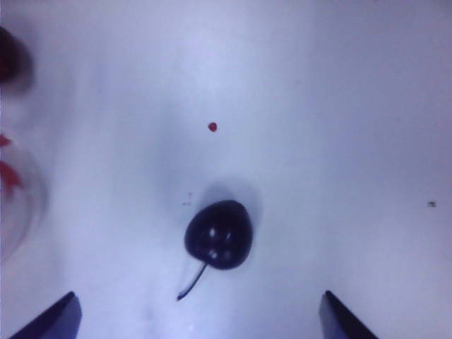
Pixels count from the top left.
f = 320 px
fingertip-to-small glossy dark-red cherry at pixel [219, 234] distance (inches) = 1.7
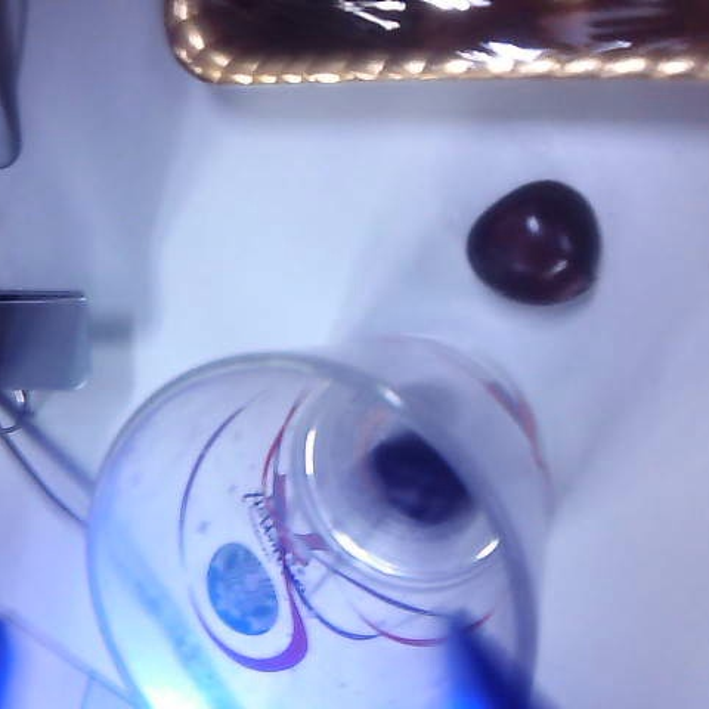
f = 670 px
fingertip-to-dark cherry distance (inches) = 4.0
